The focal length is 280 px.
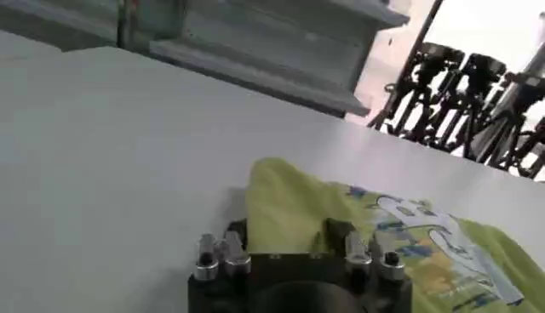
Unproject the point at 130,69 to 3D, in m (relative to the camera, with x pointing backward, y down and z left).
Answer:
(-0.489, -0.159, 0.250)

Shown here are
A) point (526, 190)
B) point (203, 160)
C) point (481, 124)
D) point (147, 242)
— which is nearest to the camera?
point (147, 242)

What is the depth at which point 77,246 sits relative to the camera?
0.168 meters

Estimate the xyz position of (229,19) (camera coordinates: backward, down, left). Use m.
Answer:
(-1.317, -0.664, 0.206)

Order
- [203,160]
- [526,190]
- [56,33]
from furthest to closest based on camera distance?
[56,33] > [526,190] > [203,160]

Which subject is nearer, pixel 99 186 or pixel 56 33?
pixel 99 186

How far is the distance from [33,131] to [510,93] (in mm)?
1852

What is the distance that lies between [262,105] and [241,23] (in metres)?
0.965

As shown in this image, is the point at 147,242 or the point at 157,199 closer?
the point at 147,242

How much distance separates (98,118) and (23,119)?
0.204 feet

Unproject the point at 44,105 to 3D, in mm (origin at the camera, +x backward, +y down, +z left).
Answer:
(-295, -57, 242)

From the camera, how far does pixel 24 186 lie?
19.5 cm

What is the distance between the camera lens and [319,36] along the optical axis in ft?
4.444

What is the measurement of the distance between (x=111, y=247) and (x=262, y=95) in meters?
0.471

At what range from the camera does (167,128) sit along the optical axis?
0.338m

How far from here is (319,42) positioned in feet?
4.487

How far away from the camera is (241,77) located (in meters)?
1.097

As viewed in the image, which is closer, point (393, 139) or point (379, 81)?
point (393, 139)

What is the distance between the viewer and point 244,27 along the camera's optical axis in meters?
1.334

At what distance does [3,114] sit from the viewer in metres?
0.260

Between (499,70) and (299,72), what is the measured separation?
3.031ft

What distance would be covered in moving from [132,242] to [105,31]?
108.8 cm

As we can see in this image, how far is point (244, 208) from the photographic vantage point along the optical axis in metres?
0.250
